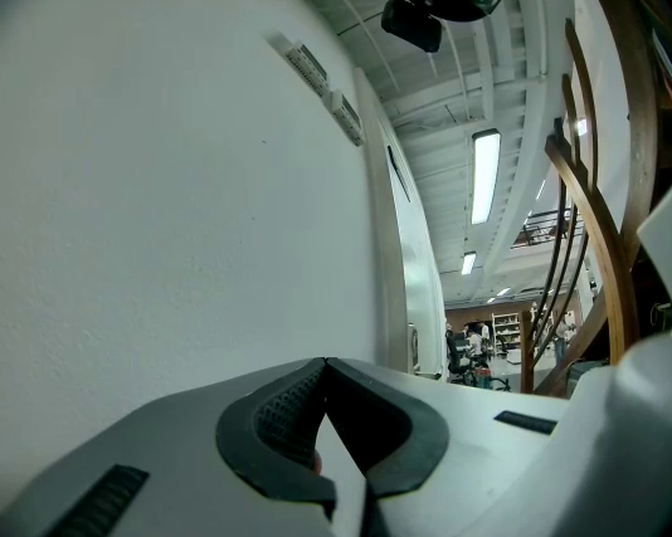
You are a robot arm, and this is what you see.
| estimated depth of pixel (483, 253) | 126.6 in |
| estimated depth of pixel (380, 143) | 15.5 in |
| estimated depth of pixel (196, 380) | 2.5 in |
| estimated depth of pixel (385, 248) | 12.4 in |
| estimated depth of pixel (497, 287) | 158.4 in |
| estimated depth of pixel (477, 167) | 48.6 in |
